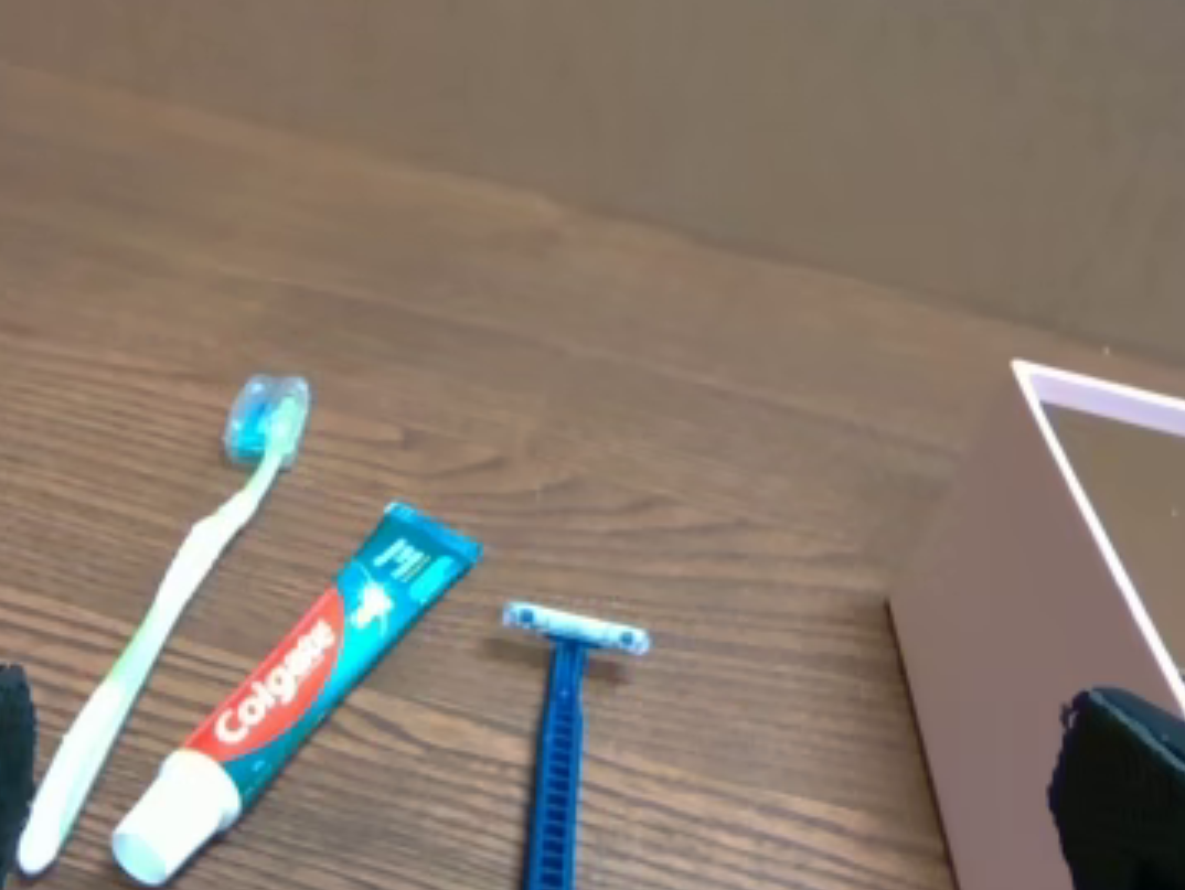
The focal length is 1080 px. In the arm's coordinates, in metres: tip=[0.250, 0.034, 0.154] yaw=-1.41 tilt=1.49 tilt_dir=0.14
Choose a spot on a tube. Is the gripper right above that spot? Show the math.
Tube: pixel (415, 557)
Going straight down, the gripper lands: below the picture
Gap right in the picture ≈ -0.003 m
Gap up in the picture ≈ 0.191 m
Picture right, in the arm's axes = (cos(yaw), sin(yaw)) = (cos(-1.41), sin(-1.41)) = (0.160, -0.987)
Picture up, in the arm's axes = (-sin(yaw), cos(yaw)) = (0.987, 0.160)
Move = gap right × picture right + gap up × picture up = -0.003 × (0.160, -0.987) + 0.191 × (0.987, 0.160) = (0.188, 0.034) m
Goal = tip + move = (0.250, 0.034) + (0.188, 0.034) = (0.438, 0.068) m
Length of the move = √(0.188² + 0.034²) = 0.191 m
Lined up (within 0.02 m)? 0.191 ≥ 0.02, so no
